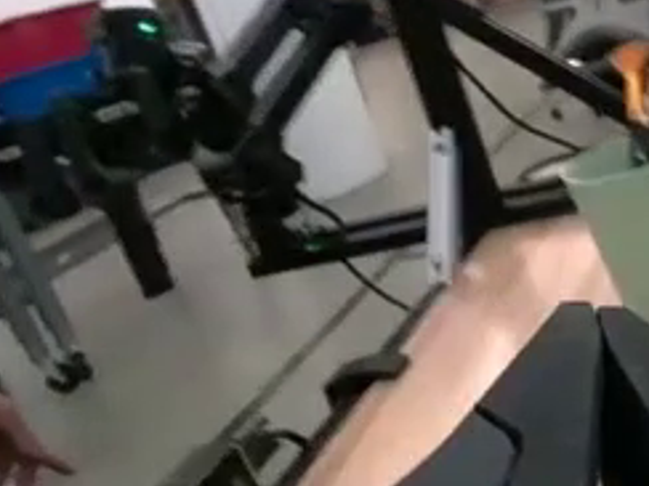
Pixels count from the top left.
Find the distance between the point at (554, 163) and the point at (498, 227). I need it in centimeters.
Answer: Approximately 13.5 centimeters.
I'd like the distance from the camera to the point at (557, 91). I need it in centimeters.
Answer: Approximately 80.7 centimeters.
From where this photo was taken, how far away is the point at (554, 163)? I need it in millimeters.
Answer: Approximately 908 millimeters.
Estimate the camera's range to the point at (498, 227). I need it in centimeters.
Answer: Approximately 82.5 centimeters.
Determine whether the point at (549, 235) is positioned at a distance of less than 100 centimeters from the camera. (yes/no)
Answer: Yes.
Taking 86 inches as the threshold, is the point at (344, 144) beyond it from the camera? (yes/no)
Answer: Yes.
